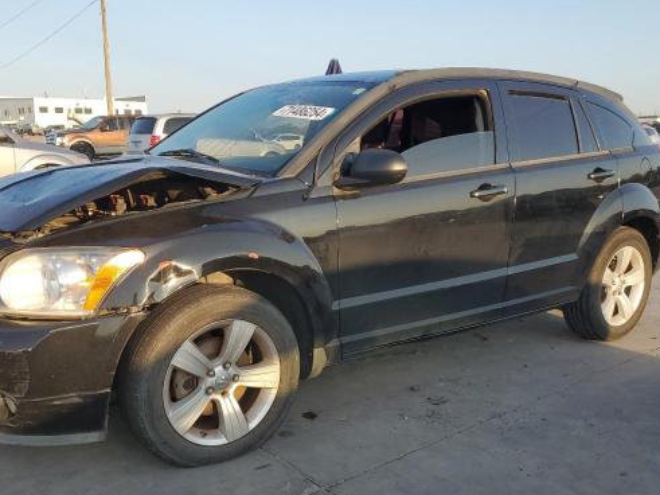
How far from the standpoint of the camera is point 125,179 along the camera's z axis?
2.74 meters

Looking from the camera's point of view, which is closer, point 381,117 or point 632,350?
point 381,117

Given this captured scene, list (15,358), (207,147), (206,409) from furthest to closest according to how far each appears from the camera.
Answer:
1. (207,147)
2. (206,409)
3. (15,358)

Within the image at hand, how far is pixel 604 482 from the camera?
2844 millimetres

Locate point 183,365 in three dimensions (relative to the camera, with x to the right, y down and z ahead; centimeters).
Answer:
(-60, 48, 273)

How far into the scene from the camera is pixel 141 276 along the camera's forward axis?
2574 mm

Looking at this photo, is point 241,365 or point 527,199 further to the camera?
point 527,199

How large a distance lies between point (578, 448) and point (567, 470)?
0.77 feet

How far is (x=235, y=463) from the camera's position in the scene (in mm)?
2905

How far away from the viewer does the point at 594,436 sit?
10.7 ft

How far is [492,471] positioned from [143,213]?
6.02 feet

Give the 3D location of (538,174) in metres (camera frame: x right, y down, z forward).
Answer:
(1.20, -0.42, 4.00)

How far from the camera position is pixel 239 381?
9.55 ft

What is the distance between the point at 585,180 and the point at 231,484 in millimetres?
2844

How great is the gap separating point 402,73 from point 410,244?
940 millimetres

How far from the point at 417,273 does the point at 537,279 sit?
0.99 metres

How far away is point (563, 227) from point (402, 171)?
1.47 metres

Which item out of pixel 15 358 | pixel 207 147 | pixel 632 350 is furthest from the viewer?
pixel 632 350

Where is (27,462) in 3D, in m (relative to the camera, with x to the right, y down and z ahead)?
(-1.33, 0.94, 2.87)

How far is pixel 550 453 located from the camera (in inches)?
121

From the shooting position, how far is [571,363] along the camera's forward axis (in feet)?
13.9

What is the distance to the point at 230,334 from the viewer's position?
112 inches

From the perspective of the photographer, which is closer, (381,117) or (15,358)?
(15,358)
